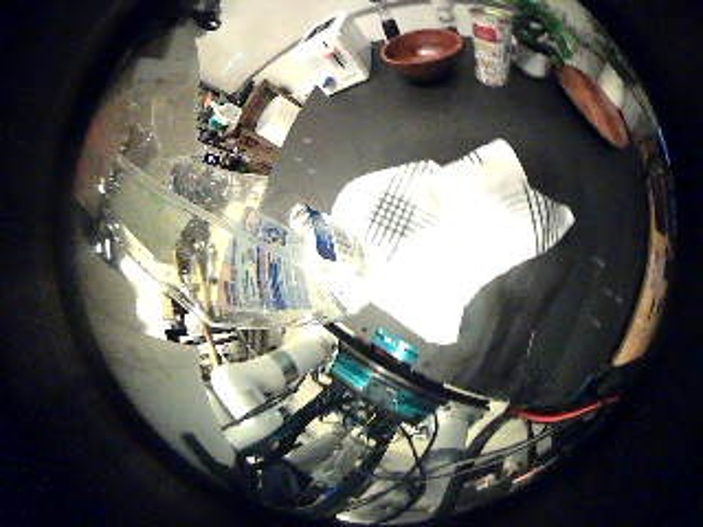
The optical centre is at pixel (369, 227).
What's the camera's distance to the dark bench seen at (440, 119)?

about 28.8 centimeters

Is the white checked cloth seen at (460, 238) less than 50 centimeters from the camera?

yes

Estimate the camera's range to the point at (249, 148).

about 93.7 centimeters

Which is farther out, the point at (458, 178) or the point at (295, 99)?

the point at (295, 99)

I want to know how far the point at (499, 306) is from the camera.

about 20.3 centimeters

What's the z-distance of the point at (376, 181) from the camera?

about 24.2 centimeters

